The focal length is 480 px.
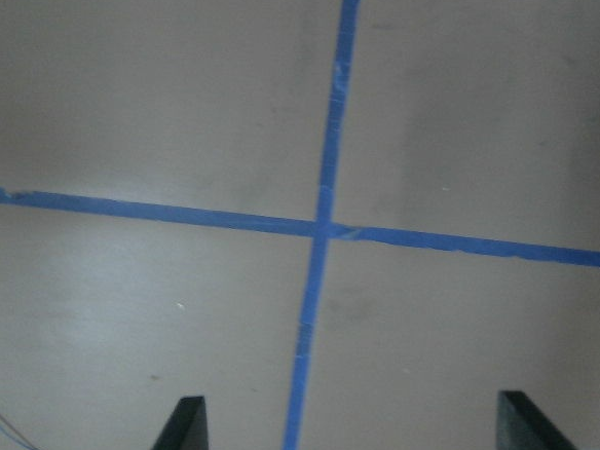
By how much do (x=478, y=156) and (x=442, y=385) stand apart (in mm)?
151

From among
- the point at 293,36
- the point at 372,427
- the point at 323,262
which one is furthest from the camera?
the point at 372,427

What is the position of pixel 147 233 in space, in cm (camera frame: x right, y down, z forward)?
(-9.3, 0.5, 29.5)

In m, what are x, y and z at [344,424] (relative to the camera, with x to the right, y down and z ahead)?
(0.030, 0.134, 0.319)

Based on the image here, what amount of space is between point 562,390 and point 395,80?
23.3 centimetres

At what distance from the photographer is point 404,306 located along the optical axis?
30.3 centimetres

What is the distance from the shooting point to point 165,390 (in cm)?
31.4

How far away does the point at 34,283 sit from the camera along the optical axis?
301 mm

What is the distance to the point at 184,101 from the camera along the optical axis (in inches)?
11.02

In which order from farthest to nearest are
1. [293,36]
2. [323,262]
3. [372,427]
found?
[372,427] → [323,262] → [293,36]

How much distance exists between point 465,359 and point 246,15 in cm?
25.1

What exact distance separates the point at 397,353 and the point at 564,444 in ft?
0.660

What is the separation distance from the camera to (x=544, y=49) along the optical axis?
273 mm

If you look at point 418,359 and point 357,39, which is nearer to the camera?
point 357,39

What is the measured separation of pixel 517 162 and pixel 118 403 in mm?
296

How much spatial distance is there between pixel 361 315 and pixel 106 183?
0.176 meters

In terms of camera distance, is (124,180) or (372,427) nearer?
(124,180)

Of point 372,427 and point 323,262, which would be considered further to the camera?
point 372,427

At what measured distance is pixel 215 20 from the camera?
0.271m

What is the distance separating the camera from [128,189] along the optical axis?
0.950 feet

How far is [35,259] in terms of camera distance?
11.73 inches

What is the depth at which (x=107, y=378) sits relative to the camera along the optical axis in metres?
0.313

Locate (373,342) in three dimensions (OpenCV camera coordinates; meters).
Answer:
(0.048, 0.076, 0.307)
